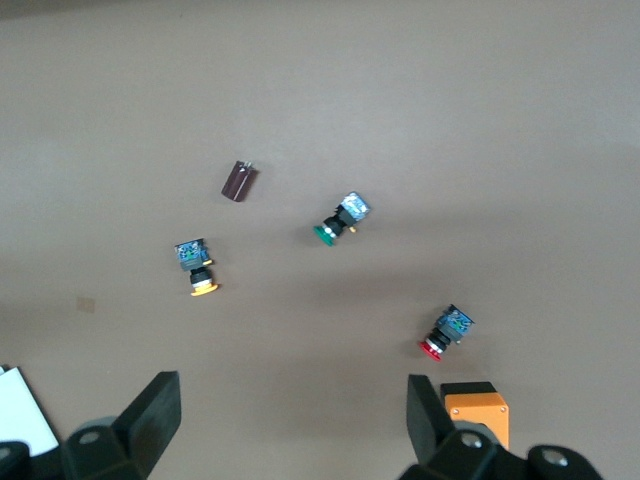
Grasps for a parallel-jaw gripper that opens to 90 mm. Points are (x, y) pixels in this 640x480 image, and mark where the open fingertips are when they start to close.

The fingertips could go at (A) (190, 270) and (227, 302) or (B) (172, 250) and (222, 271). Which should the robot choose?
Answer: B

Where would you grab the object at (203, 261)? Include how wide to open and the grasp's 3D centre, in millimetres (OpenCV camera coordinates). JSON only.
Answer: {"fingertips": [[186, 287], [216, 238]], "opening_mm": 90, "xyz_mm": [-178, 32, 570]}

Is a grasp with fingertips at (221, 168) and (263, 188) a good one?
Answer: Yes

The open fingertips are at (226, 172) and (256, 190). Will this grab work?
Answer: Yes

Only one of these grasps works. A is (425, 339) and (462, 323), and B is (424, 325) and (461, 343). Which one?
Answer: B

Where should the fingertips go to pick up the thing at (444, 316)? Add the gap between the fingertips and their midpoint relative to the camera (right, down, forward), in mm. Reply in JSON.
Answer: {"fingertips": [[429, 309], [458, 349]], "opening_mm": 75, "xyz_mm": [177, 128, 562]}

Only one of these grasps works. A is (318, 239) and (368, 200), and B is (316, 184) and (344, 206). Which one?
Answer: A

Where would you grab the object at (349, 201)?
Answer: [[328, 204], [358, 234]]

